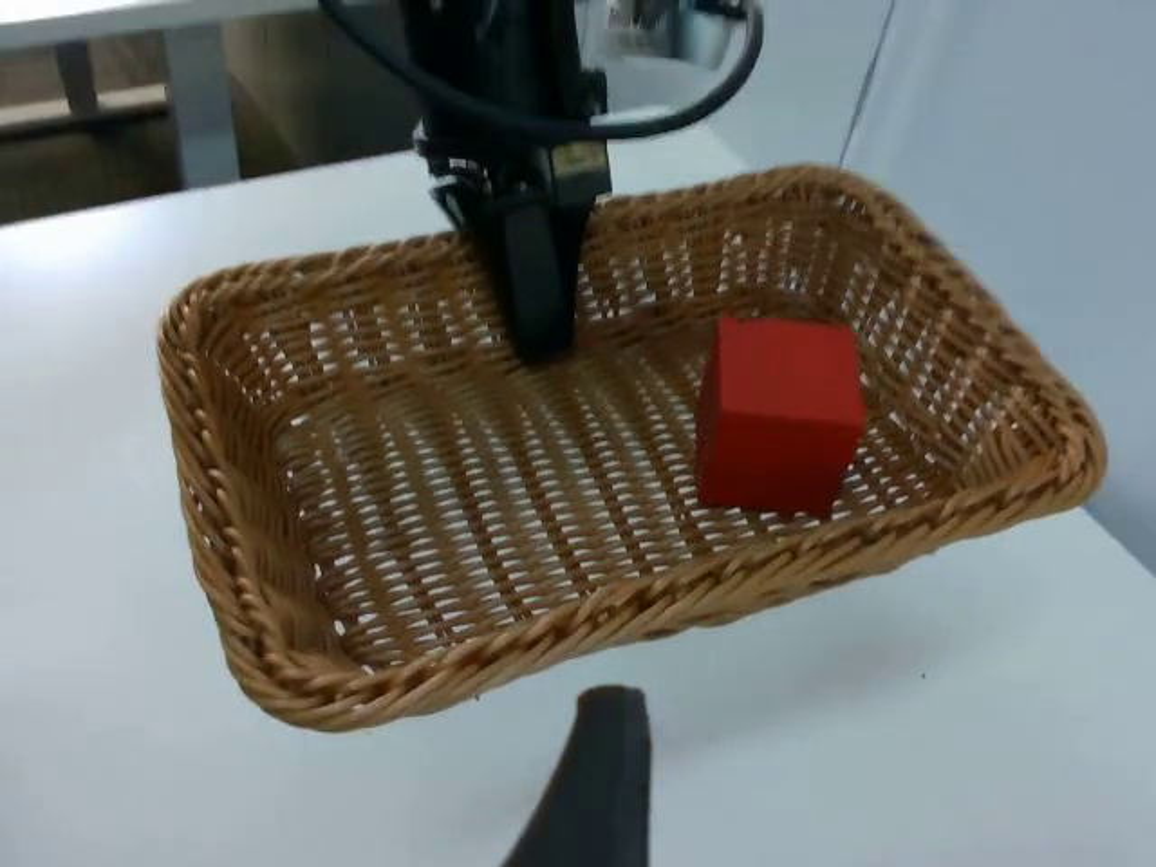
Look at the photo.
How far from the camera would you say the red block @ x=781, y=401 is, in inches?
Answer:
15.1 inches
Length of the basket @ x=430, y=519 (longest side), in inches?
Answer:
12.2 inches
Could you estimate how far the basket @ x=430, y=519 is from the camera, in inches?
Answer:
17.3 inches
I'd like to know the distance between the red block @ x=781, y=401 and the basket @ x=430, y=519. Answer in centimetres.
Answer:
14.8 centimetres
